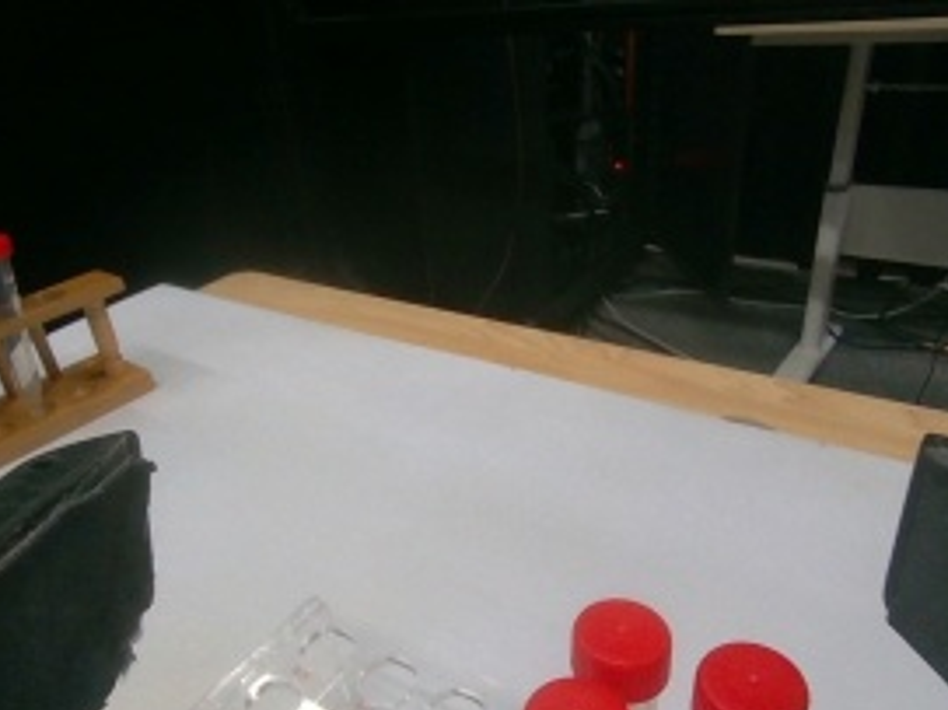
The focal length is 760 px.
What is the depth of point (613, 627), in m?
0.160
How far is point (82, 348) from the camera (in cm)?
63.1
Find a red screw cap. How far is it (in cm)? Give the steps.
Pixel: (624, 638)
Endpoints: (571, 650), (669, 650)
Size in the image = 669 - 571 = 98 px
Real size ≈ 2.0 cm
Depth = focal length * real size / size in the image = 760 * 2.0 / 98 = 15.5 cm
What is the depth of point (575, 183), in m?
1.997
